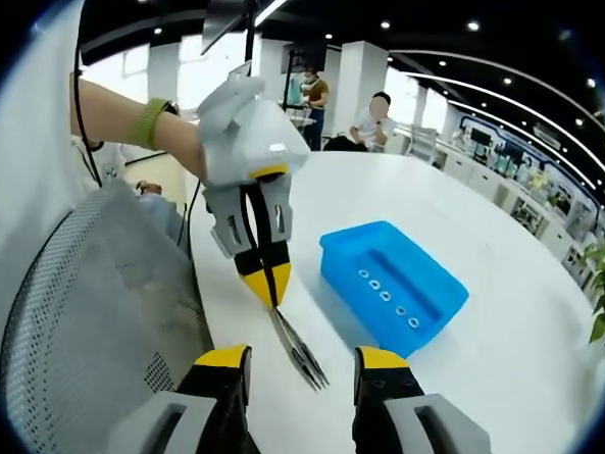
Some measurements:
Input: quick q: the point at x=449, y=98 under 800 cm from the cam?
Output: Yep
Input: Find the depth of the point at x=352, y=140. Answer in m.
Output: 2.138 m
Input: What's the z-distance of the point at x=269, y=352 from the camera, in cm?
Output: 18.2 cm
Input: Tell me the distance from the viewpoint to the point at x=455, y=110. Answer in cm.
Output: 480.8 cm
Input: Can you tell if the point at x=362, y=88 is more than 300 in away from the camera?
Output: Nope
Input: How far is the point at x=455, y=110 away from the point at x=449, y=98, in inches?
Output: 23.5 in
